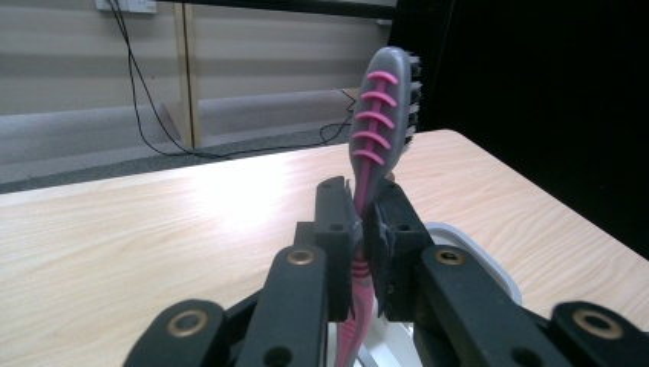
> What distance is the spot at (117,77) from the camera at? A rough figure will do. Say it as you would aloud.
one thousand two hundred nine millimetres
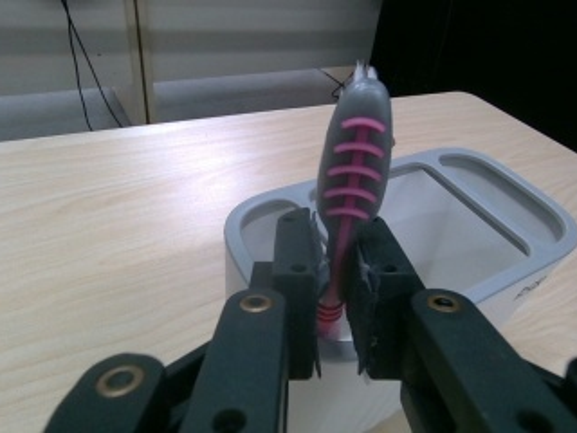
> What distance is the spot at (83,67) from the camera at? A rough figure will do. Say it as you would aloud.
one thousand two hundred fifty-nine millimetres
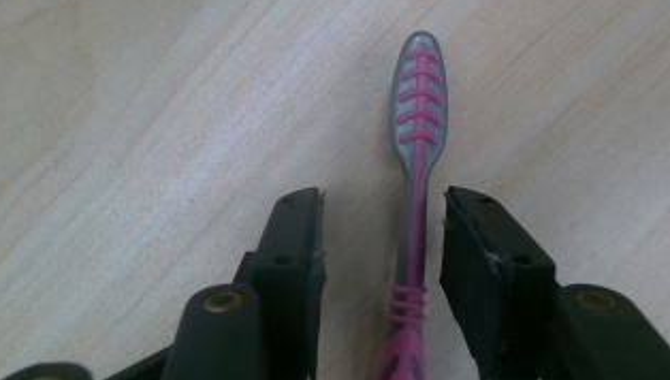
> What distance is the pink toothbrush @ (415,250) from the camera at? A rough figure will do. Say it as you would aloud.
ninety-two millimetres
